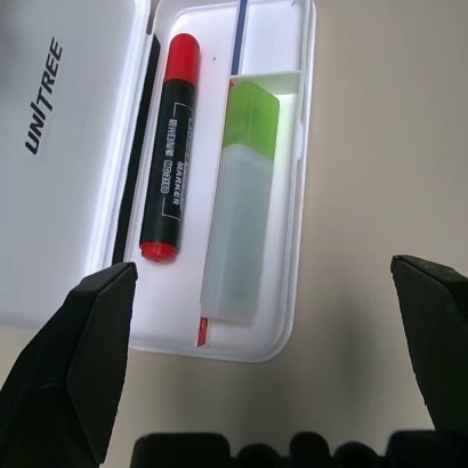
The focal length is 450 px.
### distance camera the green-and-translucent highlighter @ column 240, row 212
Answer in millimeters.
Roughly 199mm.

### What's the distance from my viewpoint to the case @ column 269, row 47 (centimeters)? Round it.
About 24cm from the camera.

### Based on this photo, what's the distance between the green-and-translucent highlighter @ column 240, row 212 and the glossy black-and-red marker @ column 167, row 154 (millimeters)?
50mm

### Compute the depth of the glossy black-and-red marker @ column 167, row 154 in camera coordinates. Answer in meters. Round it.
Around 0.22m.

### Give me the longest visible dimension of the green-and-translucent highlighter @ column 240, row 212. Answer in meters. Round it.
It's 0.12m long.

